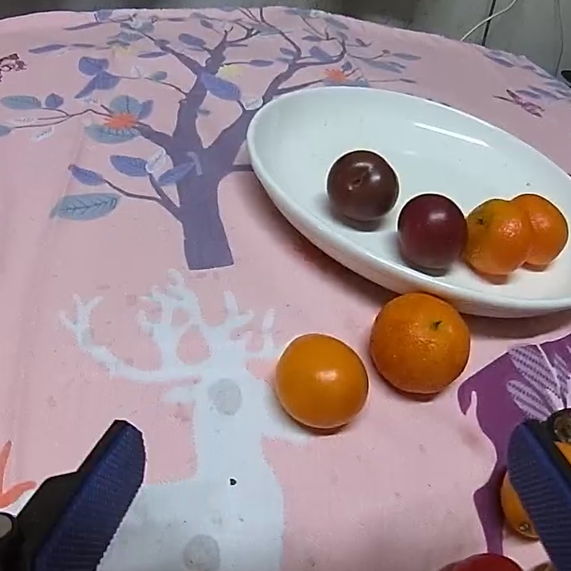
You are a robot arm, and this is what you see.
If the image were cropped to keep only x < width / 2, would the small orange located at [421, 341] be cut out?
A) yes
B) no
A) yes

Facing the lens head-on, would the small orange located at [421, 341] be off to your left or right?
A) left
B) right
A) left

